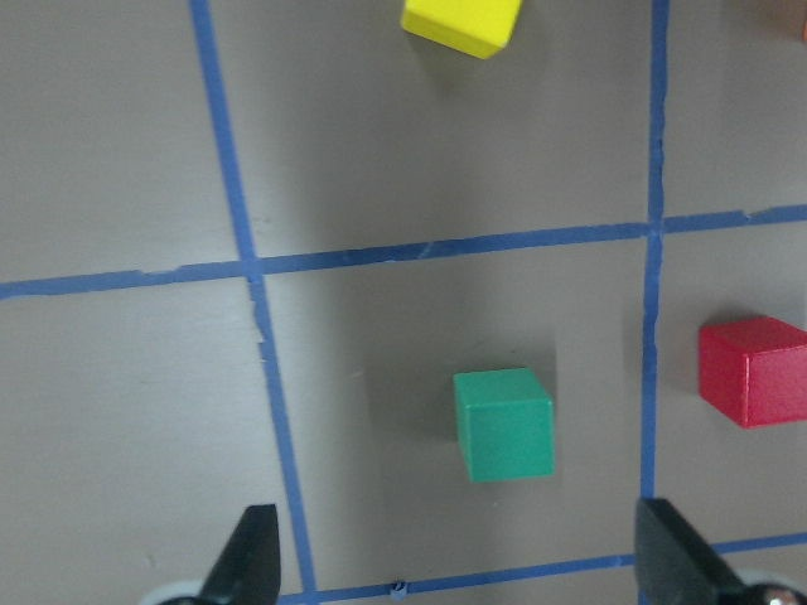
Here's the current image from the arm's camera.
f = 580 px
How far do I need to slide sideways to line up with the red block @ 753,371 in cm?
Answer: Right by 18.2 cm.
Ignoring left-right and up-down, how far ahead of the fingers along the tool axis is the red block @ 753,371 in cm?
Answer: 17.2 cm.
